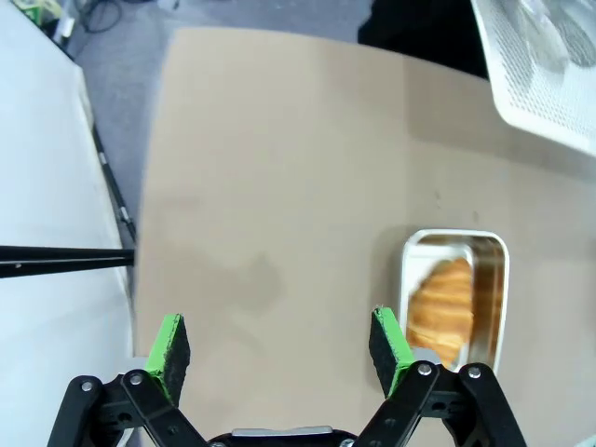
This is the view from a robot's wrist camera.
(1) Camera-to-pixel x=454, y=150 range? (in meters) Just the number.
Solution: 0.356
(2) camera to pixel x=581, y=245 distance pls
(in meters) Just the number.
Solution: 0.367
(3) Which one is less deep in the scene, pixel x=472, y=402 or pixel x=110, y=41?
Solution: pixel x=472, y=402
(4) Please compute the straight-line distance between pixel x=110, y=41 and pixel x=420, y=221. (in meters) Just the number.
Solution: 1.552
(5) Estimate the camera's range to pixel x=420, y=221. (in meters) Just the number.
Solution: 0.350
